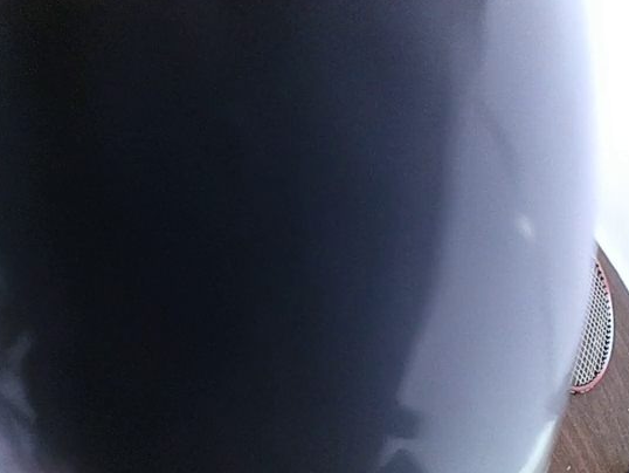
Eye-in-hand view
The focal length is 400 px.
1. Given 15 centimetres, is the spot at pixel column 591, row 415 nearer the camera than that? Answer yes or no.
no
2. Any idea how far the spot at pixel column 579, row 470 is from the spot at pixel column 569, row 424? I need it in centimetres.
That's roughly 5.3 centimetres.
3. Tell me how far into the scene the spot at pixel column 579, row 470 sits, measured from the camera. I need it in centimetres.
Maybe 30.3 centimetres.
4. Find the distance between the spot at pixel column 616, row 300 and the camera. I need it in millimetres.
The camera is 460 millimetres from the spot at pixel column 616, row 300.
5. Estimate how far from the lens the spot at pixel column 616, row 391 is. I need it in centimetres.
Around 37.2 centimetres.
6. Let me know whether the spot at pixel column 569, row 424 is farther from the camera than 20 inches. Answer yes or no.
no
